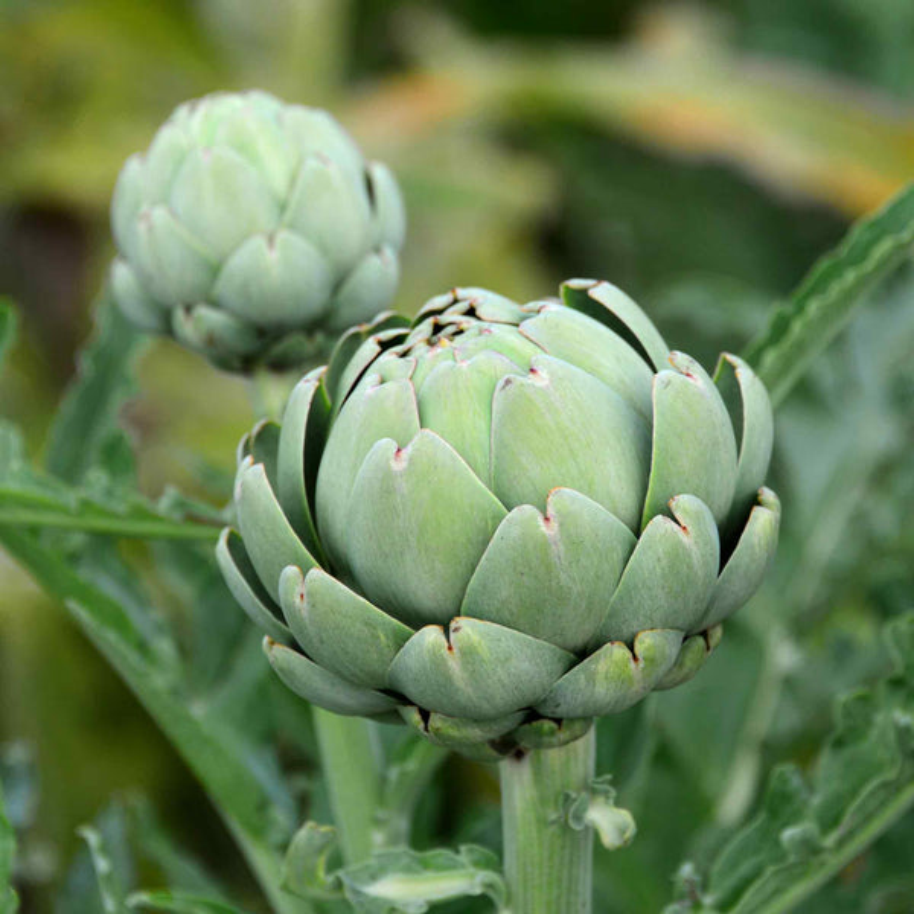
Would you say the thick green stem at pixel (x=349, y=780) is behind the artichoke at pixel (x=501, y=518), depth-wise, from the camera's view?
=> yes
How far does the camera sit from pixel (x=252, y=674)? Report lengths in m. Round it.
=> Its depth is about 0.60m.
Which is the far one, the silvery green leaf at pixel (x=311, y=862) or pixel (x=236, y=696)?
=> That's pixel (x=236, y=696).
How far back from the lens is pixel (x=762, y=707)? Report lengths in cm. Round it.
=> It's 68cm away.
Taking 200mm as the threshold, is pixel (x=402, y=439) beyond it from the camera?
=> yes
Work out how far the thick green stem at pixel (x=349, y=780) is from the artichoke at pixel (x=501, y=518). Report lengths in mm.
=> Somewhere around 132mm.
